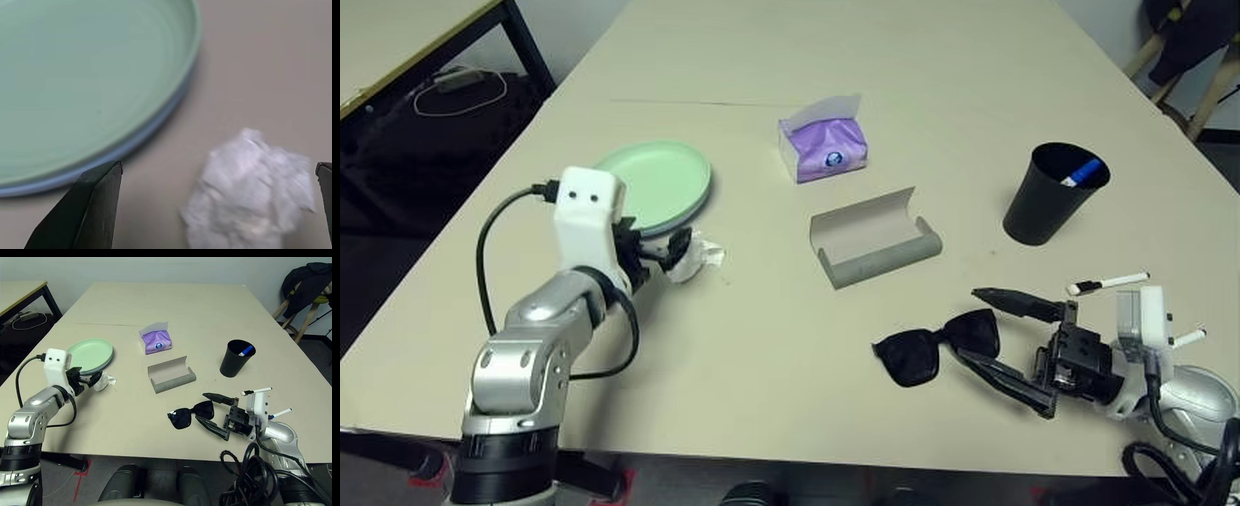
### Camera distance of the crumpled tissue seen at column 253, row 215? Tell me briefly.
The camera is 0.143 meters from the crumpled tissue seen at column 253, row 215.

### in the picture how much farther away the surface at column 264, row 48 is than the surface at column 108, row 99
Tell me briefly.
I'd say 0.036 meters.

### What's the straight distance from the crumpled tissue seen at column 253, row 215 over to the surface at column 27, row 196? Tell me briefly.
Straight line: 0.112 meters.

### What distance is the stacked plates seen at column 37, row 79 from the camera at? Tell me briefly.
That's 0.212 meters.

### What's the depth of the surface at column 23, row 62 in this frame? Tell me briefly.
It's roughly 0.224 meters from the lens.

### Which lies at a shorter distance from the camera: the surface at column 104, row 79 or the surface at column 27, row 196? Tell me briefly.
It's the surface at column 27, row 196.

